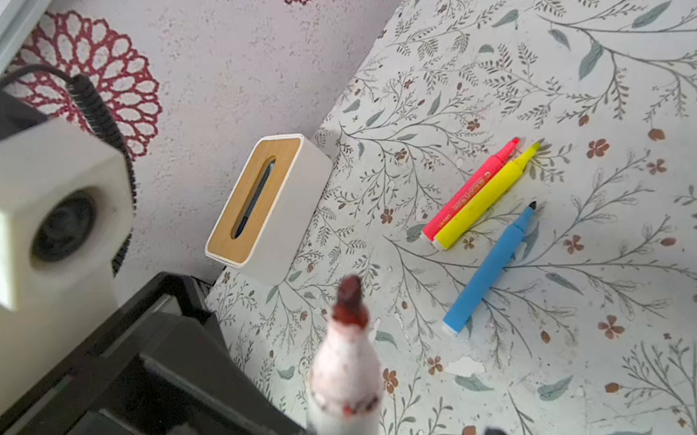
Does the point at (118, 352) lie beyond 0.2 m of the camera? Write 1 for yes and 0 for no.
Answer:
0
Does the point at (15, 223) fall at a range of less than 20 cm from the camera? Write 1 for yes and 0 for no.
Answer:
1
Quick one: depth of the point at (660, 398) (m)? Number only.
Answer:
0.265
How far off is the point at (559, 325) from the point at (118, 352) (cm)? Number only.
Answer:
28.7
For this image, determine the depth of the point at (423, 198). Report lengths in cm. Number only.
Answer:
45.8
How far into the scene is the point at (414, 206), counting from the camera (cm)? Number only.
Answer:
46.1
